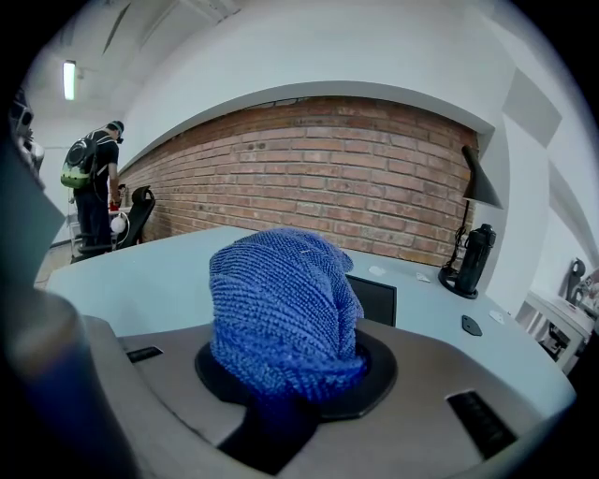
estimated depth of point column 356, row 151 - 51.5 centimetres.
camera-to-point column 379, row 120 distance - 45.4 centimetres.
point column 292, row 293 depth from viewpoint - 6.2 centimetres.
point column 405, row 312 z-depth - 22.1 centimetres.
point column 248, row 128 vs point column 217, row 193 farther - Point column 217, row 193.
